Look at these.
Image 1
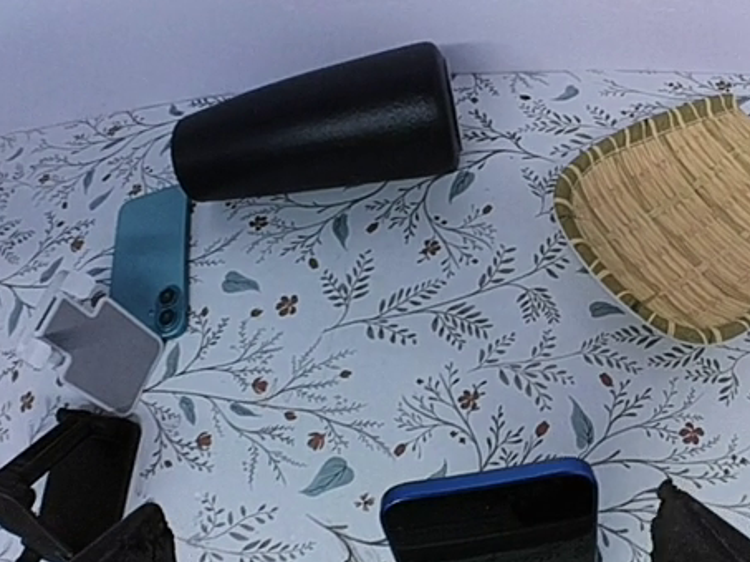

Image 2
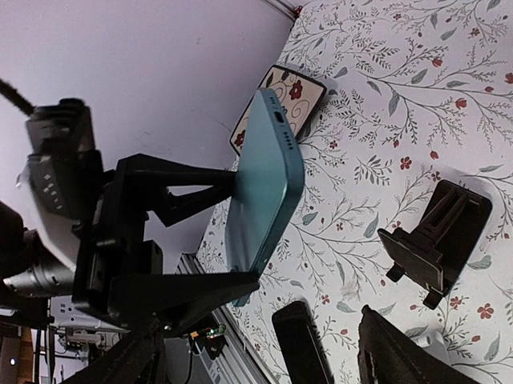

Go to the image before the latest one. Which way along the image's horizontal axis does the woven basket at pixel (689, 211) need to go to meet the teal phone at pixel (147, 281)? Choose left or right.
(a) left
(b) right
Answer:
a
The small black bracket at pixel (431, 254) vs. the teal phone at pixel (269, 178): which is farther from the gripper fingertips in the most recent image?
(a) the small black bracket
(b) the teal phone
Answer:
a
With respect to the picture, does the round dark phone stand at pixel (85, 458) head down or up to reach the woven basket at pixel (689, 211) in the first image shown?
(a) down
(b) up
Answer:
b
